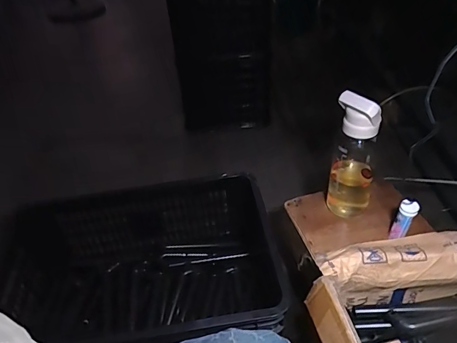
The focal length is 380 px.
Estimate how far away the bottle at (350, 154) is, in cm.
80.7
